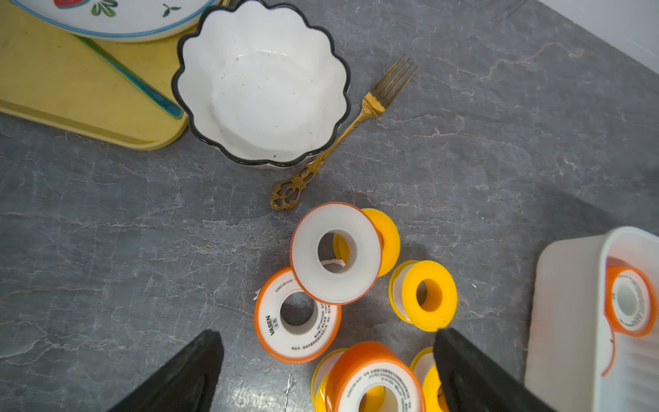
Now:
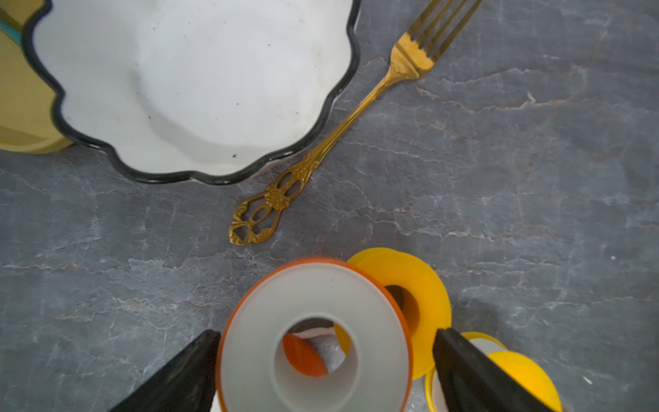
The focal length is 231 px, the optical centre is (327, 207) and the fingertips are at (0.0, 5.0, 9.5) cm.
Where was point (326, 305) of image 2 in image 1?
[341, 224]
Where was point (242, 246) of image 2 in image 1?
[278, 211]
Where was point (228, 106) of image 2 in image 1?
[270, 127]
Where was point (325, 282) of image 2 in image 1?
[339, 213]
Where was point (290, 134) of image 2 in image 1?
[307, 144]
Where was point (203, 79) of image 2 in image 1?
[254, 110]
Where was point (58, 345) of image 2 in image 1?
[152, 278]
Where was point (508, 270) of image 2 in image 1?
[430, 225]
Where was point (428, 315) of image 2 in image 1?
[388, 242]
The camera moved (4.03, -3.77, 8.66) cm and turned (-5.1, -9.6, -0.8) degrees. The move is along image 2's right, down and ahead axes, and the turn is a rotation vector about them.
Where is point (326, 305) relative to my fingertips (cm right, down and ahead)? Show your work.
Match in image 1: (341, 224)
Lens distortion: small
Without the rotation = (341, 224) rotated by (5.1, 9.6, 0.8) degrees = (380, 204)
Shift in y = 204 - 305 = -101 px
Pixels from centre = 204 - 207 = -3 px
Depth = (focal length × move down - pixels from centre × move ahead) / shift = (231 × (-3.77) - (-3) × 8.66) / (-101) = (-870.87 - (-25.98)) / (-101) = -844.89 / (-101) = 8.4 cm
Right of the camera ≈ 0.0 cm
Down from the camera ≈ 3.3 cm
Offset = (right, down, depth) - fingertips = (0.0, 3.3, 8.4) - (0.0, 5.0, 9.5) = (0.0, -1.7, -1.1) cm
Between the fingers? no
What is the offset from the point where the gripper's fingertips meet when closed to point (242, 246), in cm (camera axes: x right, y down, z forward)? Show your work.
Match in image 1: (278, 211)
Lens distortion: small
Without the rotation = (278, 211) rotated by (5.1, 9.6, 0.8) degrees = (317, 190)
Shift in x = 317 - 242 = 75 px
Pixels from centre = 317 - 327 = -10 px
Depth = (focal length × move right - pixels from centre × move ahead) / shift = (231 × 4.03 - (-10) × 8.66) / 75 = (930.93 - (-86.6)) / 75 = 1017.53 / 75 = 13.6 cm
Right of the camera ≈ -5.0 cm
Down from the camera ≈ 2.1 cm
Offset = (right, down, depth) - fingertips = (-5.0, 2.1, 13.6) - (0.0, 5.0, 9.5) = (-5.0, -2.9, 4.1) cm
Between the fingers? no
